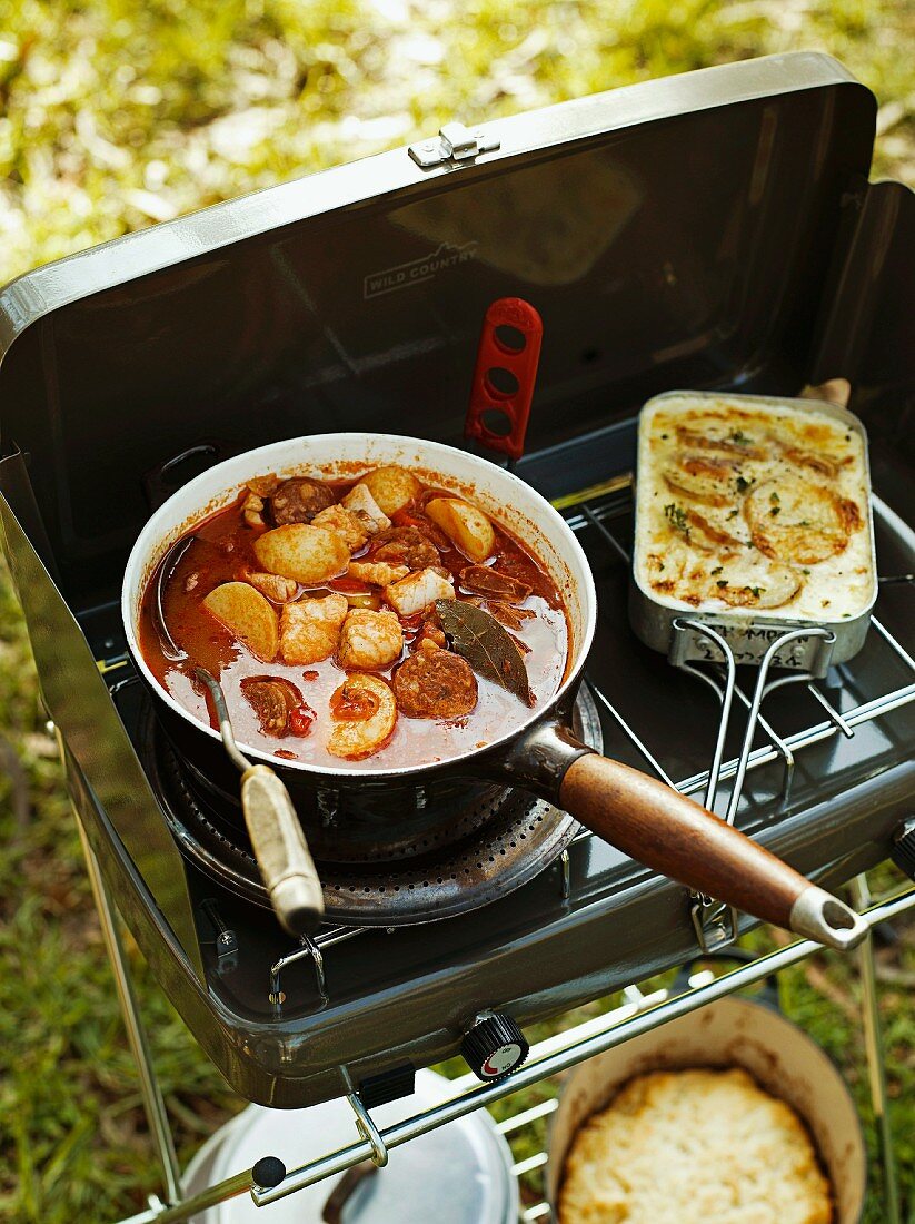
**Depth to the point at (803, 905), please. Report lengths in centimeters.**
97.1 cm

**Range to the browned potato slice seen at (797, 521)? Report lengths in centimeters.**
128.0 cm

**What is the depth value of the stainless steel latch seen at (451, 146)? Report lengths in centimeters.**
119.9 cm

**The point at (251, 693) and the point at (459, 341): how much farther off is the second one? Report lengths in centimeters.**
18.2 cm

